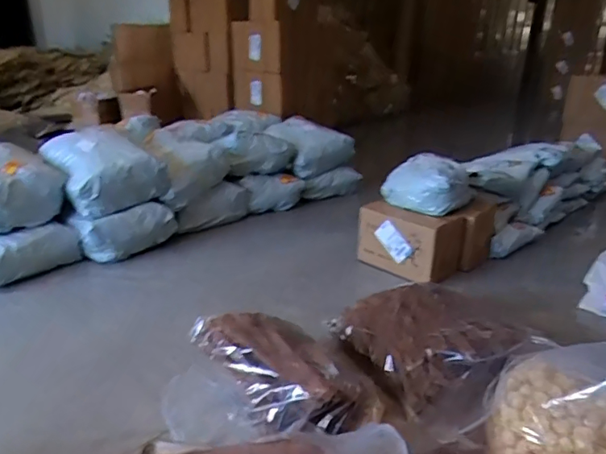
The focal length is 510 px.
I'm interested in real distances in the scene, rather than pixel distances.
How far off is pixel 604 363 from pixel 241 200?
140.5cm

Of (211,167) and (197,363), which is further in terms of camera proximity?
(211,167)

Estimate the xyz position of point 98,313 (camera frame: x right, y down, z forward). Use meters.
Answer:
(-0.572, 0.242, 1.421)

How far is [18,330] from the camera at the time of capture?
1343mm

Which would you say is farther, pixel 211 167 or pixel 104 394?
pixel 211 167

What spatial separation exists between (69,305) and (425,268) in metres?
1.05

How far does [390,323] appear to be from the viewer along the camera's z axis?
1.18 metres

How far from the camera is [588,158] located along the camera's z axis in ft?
7.56

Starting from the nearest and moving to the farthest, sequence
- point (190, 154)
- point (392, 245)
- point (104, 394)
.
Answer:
point (104, 394)
point (392, 245)
point (190, 154)

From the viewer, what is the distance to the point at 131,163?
164.2 cm

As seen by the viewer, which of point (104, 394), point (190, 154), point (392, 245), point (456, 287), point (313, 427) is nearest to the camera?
point (313, 427)

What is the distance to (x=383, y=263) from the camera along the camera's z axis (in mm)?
1655

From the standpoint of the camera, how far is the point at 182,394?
105.3cm

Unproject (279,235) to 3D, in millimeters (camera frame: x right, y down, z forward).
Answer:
(-97, 34, 2074)

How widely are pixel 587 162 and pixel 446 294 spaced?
1.48 m

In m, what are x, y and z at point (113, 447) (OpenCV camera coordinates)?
(-0.352, 0.408, 0.937)

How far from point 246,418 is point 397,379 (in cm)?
31.9

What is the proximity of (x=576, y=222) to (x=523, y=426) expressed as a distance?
1.47 meters

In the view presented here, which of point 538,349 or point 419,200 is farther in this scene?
point 419,200

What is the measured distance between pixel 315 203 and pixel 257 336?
124.7 cm

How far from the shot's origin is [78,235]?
163.1cm

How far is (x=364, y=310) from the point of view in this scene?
47.95 inches

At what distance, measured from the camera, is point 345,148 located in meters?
2.35
